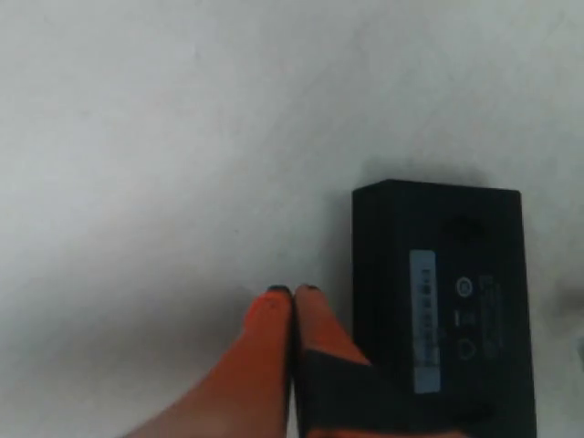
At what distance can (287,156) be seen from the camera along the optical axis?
0.153 metres

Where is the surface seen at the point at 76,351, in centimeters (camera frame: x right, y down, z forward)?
(-5.7, 4.0, 12.0)

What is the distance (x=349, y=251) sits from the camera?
0.155 metres

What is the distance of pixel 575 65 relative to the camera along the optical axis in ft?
0.694

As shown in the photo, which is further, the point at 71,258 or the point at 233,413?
the point at 71,258

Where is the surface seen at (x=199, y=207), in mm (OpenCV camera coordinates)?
(-28, 3, 139)

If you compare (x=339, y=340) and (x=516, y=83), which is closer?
(x=339, y=340)

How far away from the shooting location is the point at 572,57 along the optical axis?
0.695 ft

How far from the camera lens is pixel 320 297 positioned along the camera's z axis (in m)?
0.109

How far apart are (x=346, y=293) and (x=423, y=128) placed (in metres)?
0.072

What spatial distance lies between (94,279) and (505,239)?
0.123 m

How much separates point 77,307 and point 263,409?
0.078m

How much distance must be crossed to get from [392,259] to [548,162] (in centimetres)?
11.1

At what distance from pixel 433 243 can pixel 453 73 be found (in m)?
0.087

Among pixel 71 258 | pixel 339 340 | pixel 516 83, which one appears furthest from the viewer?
pixel 516 83

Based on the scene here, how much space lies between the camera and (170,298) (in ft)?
0.429

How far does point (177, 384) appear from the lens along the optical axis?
0.127 meters

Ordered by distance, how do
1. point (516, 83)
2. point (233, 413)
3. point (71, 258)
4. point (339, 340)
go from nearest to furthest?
point (233, 413), point (339, 340), point (71, 258), point (516, 83)

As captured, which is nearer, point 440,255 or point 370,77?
point 440,255

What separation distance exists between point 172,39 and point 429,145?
0.101 meters

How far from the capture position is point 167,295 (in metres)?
0.131

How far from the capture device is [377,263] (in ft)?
0.443

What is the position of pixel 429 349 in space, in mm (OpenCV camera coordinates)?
(39, 43, 127)
